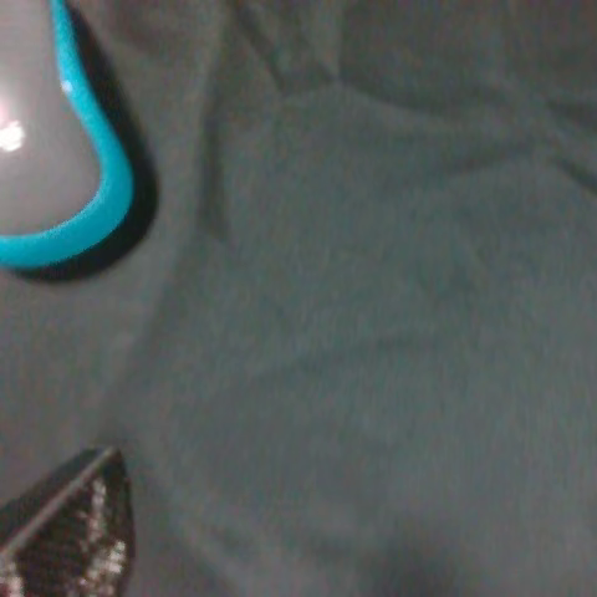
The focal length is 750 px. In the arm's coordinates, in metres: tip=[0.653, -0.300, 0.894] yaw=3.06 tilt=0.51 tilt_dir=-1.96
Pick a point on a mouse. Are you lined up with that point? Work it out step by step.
Mouse: pixel (65, 164)
Spot straight below the gripper: (341, 430)
Gap right in the picture ≈ -0.081 m
Gap up in the picture ≈ 0.079 m
Picture right, in the arm's axes = (cos(yaw), sin(yaw)) = (cos(3.06), sin(3.06)) = (-0.997, 0.082)
Picture up, in the arm's axes = (-sin(yaw), cos(yaw)) = (-0.082, -0.997)
Move = gap right × picture right + gap up × picture up = -0.081 × (-0.997, 0.082) + 0.079 × (-0.082, -0.997) = (0.074, -0.085) m
Goal = tip + move = (0.653, -0.300) + (0.074, -0.085) = (0.727, -0.385) m
Length of the move = √(0.074² + (-0.085)²) = 0.113 m
Lined up (within 0.02 m)? 0.113 ≥ 0.02, so no
